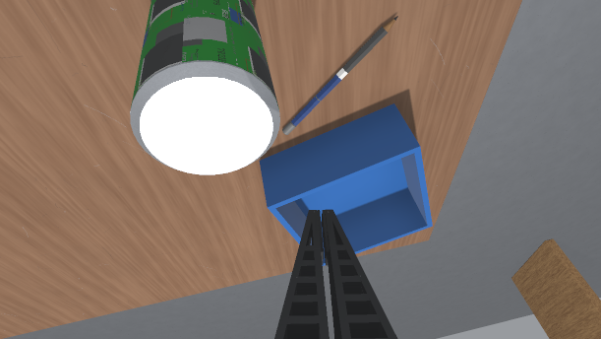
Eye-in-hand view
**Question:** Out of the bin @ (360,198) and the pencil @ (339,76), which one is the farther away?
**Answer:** the bin

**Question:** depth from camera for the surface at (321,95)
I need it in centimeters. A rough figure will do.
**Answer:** about 30 cm

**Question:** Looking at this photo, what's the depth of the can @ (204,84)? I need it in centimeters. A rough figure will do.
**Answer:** about 14 cm

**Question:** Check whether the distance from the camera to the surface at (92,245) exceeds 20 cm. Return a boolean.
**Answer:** true

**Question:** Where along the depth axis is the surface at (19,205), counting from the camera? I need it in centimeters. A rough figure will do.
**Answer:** about 33 cm

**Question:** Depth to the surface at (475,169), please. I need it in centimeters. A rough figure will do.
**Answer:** about 164 cm

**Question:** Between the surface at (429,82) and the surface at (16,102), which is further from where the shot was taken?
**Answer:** the surface at (429,82)

